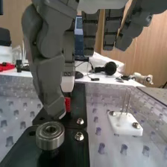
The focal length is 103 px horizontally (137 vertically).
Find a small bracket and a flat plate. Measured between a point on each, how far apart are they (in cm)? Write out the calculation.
Small bracket: at (125, 125), depth ≈ 13.3 cm
Flat plate: at (71, 153), depth ≈ 8.9 cm
Difference across the image ≈ 6.6 cm
Depth difference = 13.3 - 8.9 = 4.4 cm
Distance = √(difference across the image² + depth difference²) = √(6.6² + 4.4²) = 7.9 cm
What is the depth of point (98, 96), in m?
0.245
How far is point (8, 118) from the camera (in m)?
0.140
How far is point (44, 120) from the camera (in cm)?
13.0
